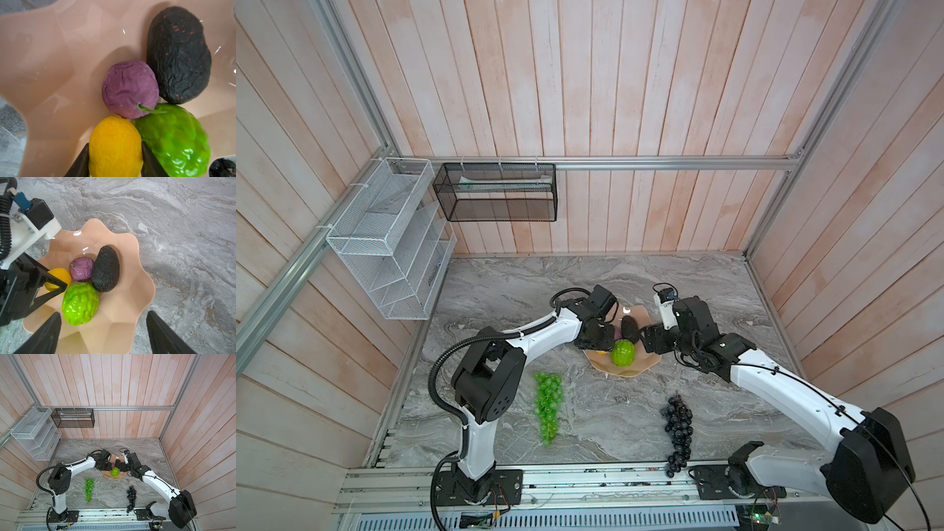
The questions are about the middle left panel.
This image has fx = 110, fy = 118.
[INFO] jaw tips to the peach-pink fruit bowl at [122, 311] forward along the gripper's pointing direction: 7.3 centimeters.
[INFO] the bumpy lime-green fruit at [79, 303]/the yellow lemon at [61, 275] closer to jaws: The bumpy lime-green fruit.
[INFO] the purple bumpy fruit at [81, 269] left-right relation to gripper: Left.
